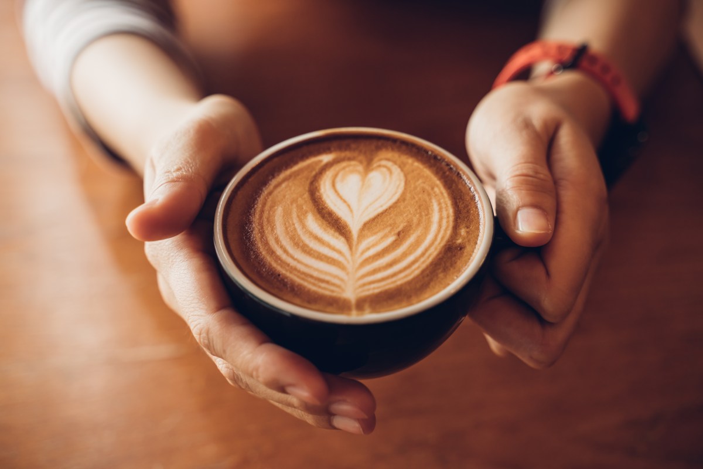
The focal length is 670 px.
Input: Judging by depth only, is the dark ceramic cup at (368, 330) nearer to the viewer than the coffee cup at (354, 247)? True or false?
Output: True
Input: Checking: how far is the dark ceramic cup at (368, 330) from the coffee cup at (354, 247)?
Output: Just about 1.8 inches.
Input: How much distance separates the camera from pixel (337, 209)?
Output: Roughly 10.3 inches from the viewpoint.
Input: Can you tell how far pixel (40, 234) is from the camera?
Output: Estimated at 13.6 inches.
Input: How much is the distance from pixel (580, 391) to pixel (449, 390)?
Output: ~2.2 inches
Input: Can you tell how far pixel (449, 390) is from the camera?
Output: That's 11.2 inches.
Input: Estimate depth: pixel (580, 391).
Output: It's 11.3 inches away.
